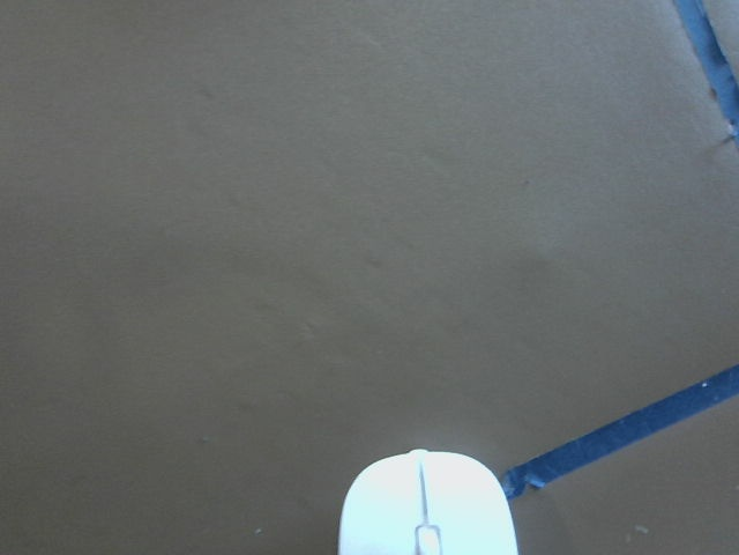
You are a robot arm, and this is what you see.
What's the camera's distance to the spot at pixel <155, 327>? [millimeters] About 190 mm
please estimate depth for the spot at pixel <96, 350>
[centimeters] About 18.9 cm
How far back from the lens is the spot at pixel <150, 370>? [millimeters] About 189 mm
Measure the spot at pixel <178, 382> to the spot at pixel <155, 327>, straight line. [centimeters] About 2.1 cm
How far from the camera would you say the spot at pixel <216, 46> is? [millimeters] About 194 mm
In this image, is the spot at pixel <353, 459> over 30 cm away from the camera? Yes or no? No
